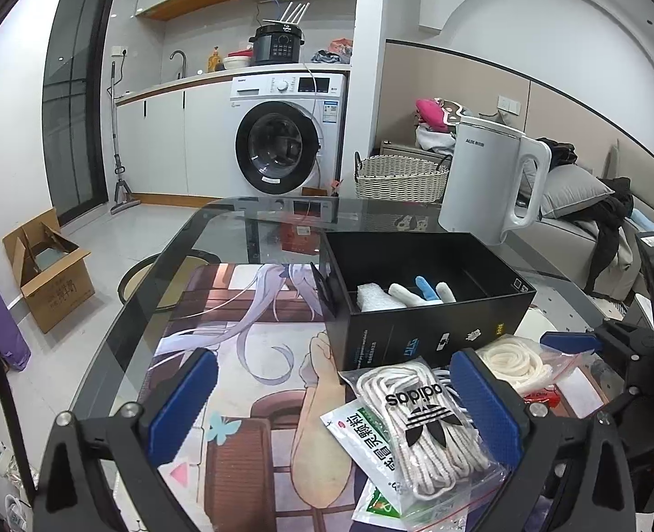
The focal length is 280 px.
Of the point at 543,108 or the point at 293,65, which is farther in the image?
the point at 543,108

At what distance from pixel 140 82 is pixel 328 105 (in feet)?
5.867

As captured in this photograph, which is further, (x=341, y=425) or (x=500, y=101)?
(x=500, y=101)

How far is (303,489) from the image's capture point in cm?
12.7

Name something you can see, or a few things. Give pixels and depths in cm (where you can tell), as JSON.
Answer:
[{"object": "bagged shoelaces", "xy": [420, 434], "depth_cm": 12.8}, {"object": "glass worktop", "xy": [255, 229]}]

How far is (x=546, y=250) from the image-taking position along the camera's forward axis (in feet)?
3.403

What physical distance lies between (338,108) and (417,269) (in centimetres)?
115.5

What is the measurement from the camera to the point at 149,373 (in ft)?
0.611

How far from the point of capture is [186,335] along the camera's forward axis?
0.752ft

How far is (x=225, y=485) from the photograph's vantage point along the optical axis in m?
0.122

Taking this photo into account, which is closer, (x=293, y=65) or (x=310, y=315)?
(x=310, y=315)

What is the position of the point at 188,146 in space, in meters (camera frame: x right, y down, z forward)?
(-0.892, -0.761, 1.503)

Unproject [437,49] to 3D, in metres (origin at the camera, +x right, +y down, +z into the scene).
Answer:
(0.703, -1.415, 1.294)

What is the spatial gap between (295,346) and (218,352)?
0.222 feet

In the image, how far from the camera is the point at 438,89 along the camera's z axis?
4.707 feet

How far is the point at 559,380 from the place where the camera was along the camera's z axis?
18.7cm

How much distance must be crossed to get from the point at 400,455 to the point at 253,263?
28.5cm

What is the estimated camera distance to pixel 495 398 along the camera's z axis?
2.76 inches
